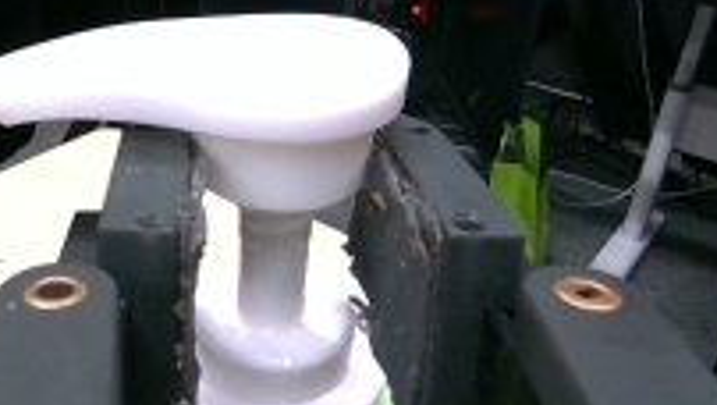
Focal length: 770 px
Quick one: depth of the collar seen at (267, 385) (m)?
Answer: Close to 0.136 m.
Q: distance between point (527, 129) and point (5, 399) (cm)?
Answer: Straight line: 154.6 cm.
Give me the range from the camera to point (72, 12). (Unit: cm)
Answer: 160.4 cm from the camera.
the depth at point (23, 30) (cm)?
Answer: It's 149.6 cm away.
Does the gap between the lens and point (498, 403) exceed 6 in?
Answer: no
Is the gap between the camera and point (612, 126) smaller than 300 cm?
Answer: yes
